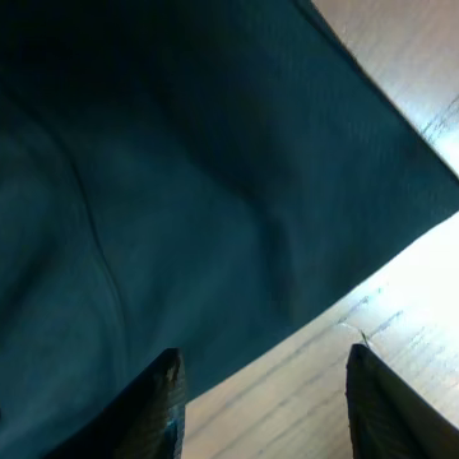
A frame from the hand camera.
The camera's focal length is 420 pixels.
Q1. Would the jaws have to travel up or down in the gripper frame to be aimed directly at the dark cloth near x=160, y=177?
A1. Up.

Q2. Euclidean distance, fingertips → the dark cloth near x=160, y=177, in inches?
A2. 2.7 inches.

